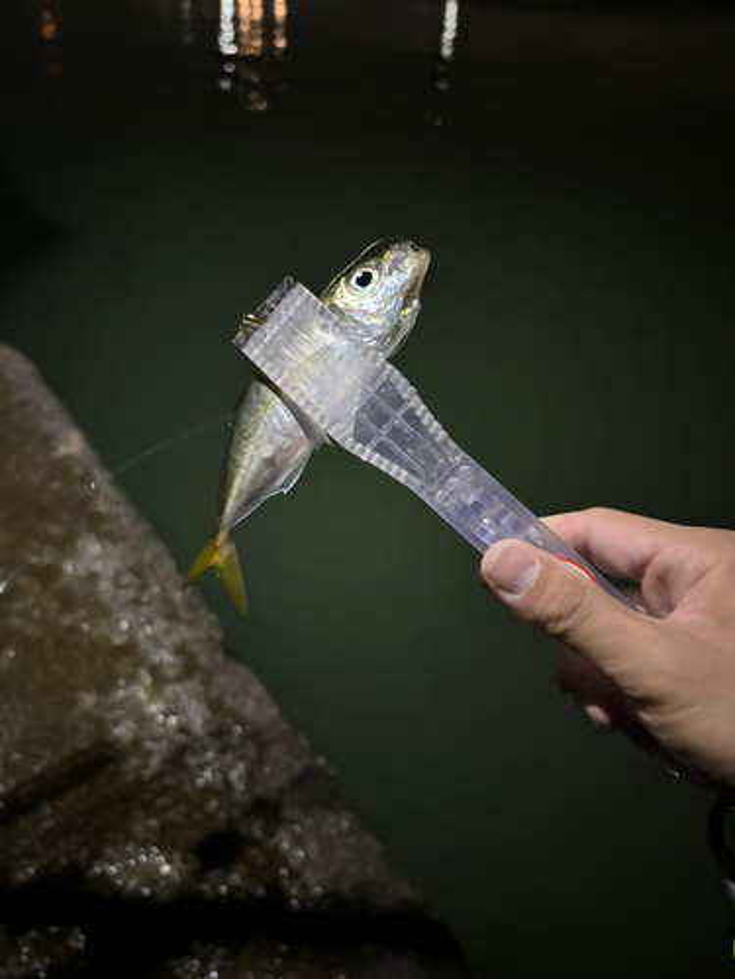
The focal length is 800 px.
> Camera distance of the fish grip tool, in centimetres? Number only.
23.5
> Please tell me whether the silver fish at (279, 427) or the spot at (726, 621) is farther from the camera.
silver fish at (279, 427)
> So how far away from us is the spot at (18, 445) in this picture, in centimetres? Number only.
43.1
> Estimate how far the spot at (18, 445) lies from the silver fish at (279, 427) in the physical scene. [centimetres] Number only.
21.1
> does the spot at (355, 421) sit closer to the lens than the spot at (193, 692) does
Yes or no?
yes
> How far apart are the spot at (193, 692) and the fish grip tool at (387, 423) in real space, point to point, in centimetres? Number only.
20.0
